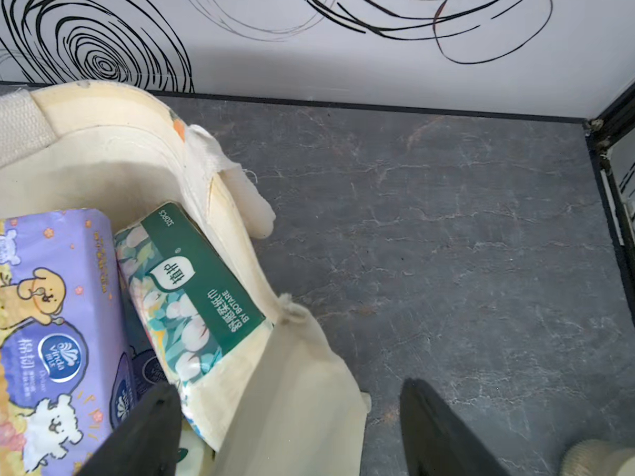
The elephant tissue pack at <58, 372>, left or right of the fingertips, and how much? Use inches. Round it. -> 5in left
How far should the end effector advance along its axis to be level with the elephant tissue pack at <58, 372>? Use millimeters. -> 58mm
